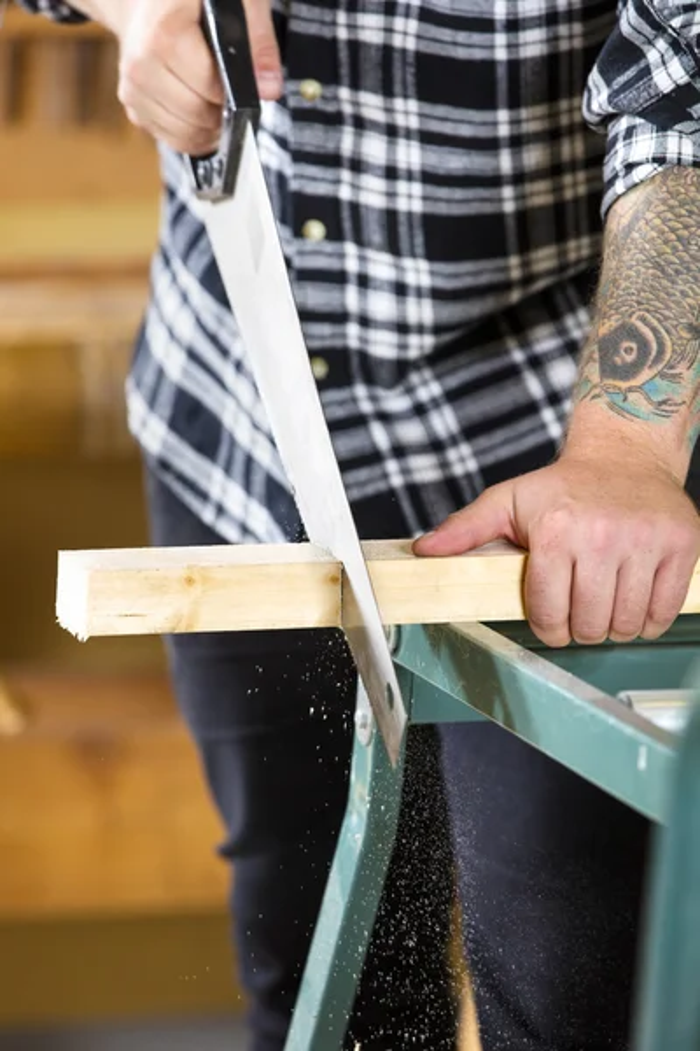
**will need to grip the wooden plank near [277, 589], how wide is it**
4 cm

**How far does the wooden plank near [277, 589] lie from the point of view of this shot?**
123 cm

